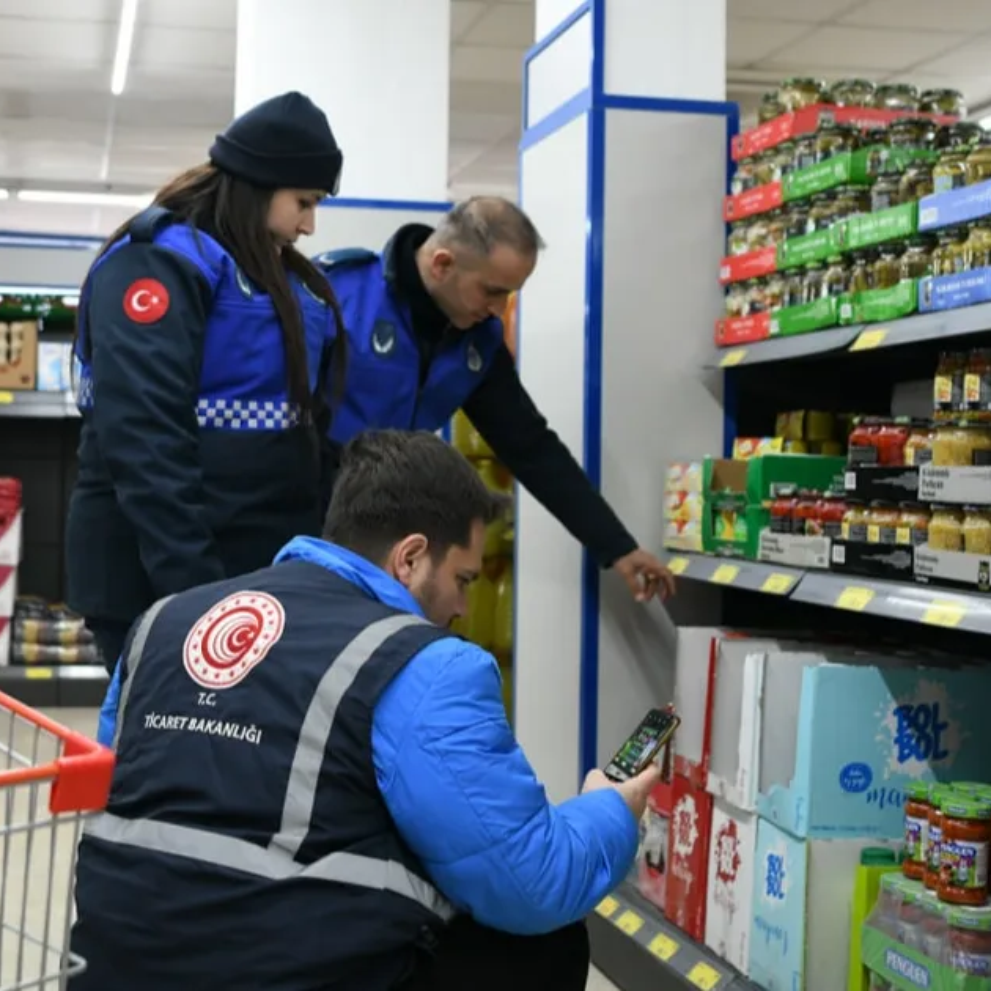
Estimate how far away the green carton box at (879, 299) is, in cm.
285.2
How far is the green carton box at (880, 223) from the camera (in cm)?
287.9
